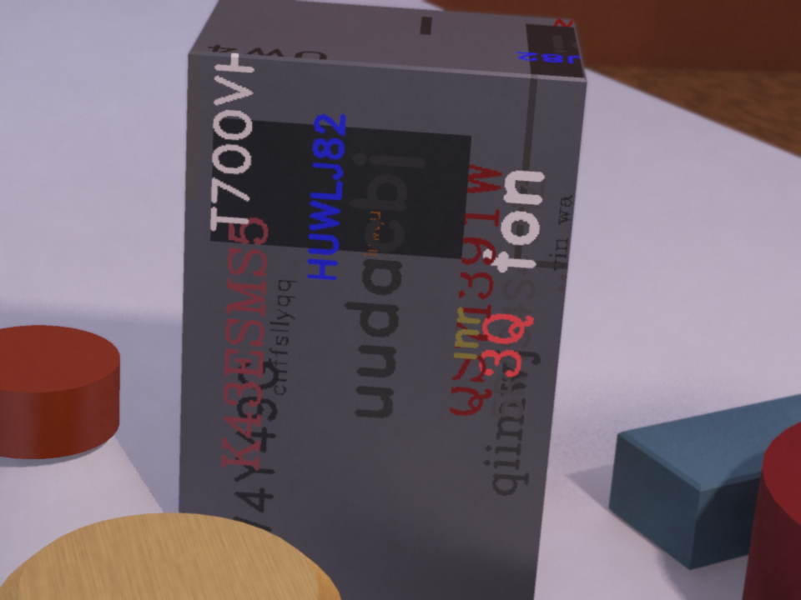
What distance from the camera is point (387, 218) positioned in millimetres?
472

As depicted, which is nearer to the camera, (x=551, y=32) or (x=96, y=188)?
(x=551, y=32)

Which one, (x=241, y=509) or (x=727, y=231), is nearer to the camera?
(x=241, y=509)

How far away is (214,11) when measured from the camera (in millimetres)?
498

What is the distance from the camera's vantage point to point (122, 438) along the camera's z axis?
624 millimetres

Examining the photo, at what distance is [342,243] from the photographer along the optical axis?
475 millimetres

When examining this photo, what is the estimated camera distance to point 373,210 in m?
0.47

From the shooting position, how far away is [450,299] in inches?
18.89

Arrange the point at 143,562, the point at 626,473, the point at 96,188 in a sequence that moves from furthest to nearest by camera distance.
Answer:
the point at 96,188
the point at 626,473
the point at 143,562

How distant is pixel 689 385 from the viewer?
27.28 inches

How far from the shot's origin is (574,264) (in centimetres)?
80.3

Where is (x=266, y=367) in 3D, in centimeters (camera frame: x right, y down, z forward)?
(-3.5, 1.8, 48.9)

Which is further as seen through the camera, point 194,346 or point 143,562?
point 194,346

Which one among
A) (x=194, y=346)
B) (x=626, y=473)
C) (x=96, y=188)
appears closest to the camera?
(x=194, y=346)

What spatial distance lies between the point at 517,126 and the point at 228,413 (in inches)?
4.29

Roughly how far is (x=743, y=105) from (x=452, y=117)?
130.56 inches

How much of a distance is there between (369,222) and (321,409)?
54mm

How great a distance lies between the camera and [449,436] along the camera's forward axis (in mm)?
494

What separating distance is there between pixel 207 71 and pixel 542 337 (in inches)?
4.31

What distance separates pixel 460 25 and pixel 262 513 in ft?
0.47

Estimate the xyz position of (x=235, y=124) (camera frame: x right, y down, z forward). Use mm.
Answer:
(-41, -44, 465)

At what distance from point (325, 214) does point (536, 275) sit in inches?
2.19

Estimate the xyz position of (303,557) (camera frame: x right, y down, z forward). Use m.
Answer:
(-0.015, 0.040, 0.293)
